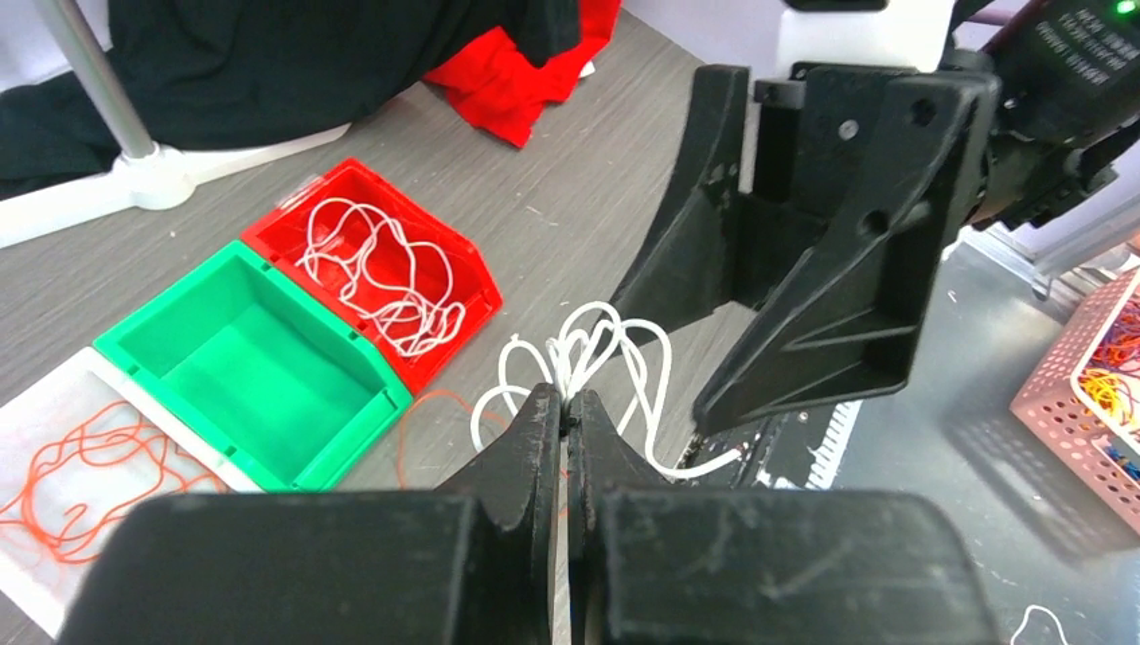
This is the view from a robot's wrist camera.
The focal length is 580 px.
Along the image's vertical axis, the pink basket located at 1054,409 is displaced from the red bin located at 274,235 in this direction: down.
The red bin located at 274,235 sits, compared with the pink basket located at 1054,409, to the left in the photo.
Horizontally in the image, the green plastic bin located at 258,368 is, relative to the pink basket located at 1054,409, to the left.
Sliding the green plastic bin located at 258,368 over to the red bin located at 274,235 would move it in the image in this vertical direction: up.
